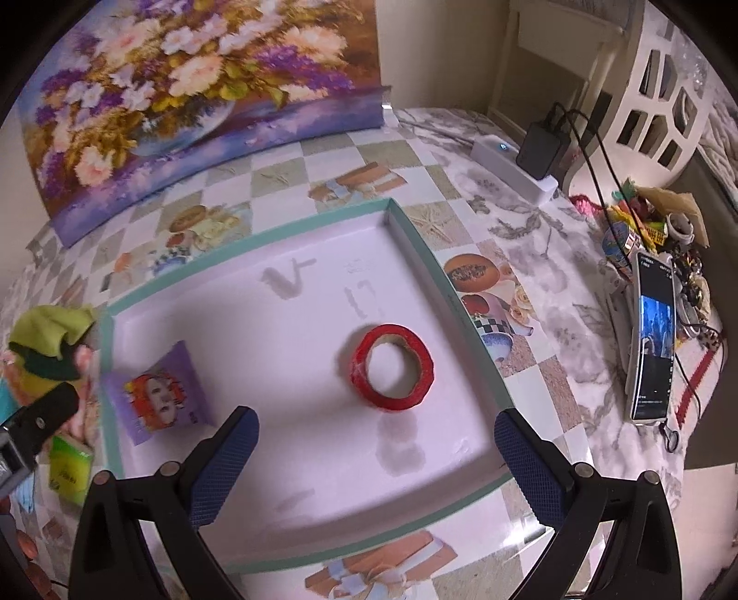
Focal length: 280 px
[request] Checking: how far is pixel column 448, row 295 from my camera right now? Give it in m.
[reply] 0.195
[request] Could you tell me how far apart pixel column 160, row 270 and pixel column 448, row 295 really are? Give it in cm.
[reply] 27.8
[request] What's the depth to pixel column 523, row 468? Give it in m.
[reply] 0.078
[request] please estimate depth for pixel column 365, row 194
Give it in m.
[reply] 0.267
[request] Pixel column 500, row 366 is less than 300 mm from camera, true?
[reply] Yes
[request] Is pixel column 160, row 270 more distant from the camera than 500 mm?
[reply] No
